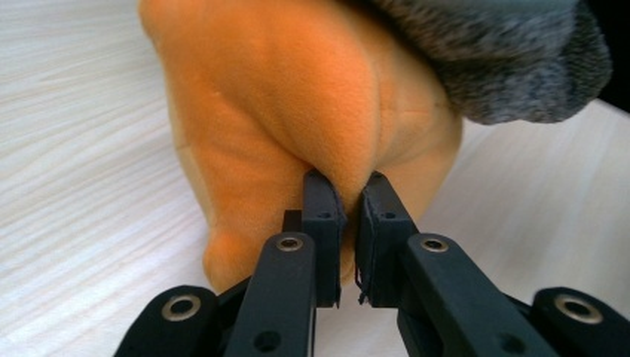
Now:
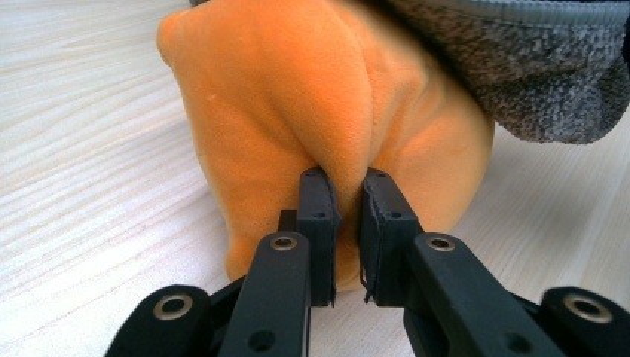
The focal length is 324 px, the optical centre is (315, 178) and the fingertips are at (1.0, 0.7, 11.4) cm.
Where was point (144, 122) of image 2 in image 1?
[123, 156]
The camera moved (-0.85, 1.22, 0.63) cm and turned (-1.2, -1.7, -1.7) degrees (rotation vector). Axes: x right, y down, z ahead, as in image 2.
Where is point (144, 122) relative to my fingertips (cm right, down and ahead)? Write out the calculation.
Same point in image 1: (123, 156)
Lens distortion: small
With the camera's turn undone = (123, 156) rotated by (1.2, 1.7, 1.7) degrees = (136, 144)
Disparity in y = 144 - 122 = 22 px
Pixels from centre = 144 - 178 = -34 px
Depth = (focal length · move down - pixels from centre · move ahead) / disparity = (324 · 1.22 - (-34) · 0.63) / 22 = (395.28 - (-21.42)) / 22 = 416.7 / 22 = 18.9 cm
Right of the camera = (x - centre x) · depth / focal length = (144 - 315) · 18.9 / 324 = -10.0 cm
Down from the camera = (y - centre y) · depth / focal length = (122 - 178) · 18.9 / 324 = -3.3 cm
Offset = (right, down, depth) - fingertips = (-10.0, -3.3, 18.9) - (1.0, 0.7, 11.4) = (-11.0, -4.0, 7.5) cm
Between the fingers? no
